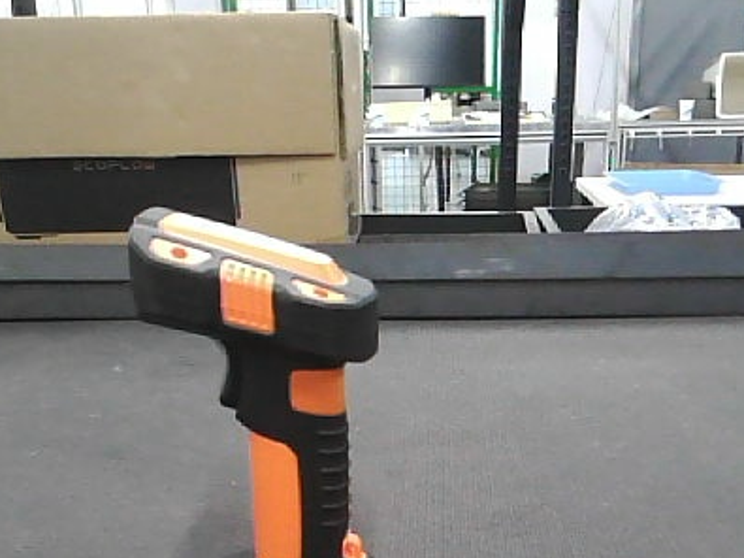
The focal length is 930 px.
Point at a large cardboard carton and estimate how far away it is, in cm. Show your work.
Location: (21, 129)
Endpoints: (107, 16), (108, 237)
Size in pixels = √((108 - 107)² + (237 - 16)²) = 221 px
Real size ≈ 21.4 cm
Distance from the camera = focal length × real size / size in pixels = 930 × 21.4 / 221 = 90.1 cm
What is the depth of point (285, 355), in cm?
38.5
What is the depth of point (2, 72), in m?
0.92
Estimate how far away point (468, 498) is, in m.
0.56
